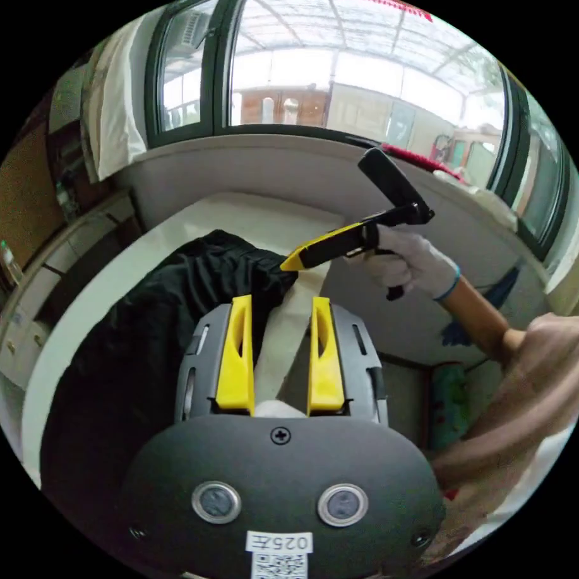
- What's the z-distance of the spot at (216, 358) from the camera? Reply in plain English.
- The distance between the lens and the spot at (216, 358) is 7.3cm.
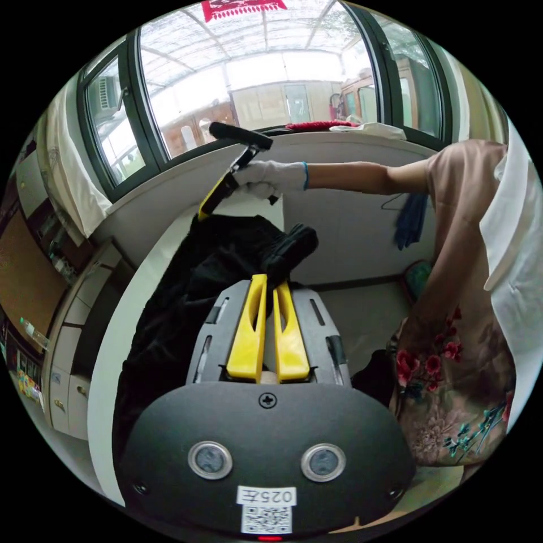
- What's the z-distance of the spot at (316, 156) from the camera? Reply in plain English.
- The distance between the lens and the spot at (316, 156) is 50.7cm.
